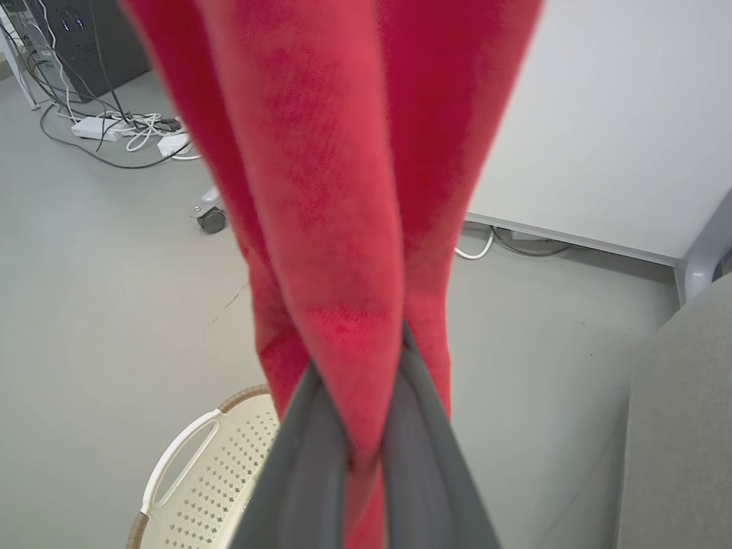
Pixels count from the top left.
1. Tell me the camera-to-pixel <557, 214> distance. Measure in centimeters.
67.4
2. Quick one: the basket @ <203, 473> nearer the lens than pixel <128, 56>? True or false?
true
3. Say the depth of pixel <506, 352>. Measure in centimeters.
62.3
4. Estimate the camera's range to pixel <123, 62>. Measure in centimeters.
168.9
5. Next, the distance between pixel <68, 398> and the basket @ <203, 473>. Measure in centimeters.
37.5
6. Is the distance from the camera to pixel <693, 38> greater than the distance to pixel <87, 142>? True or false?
false
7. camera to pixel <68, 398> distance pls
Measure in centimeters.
62.0
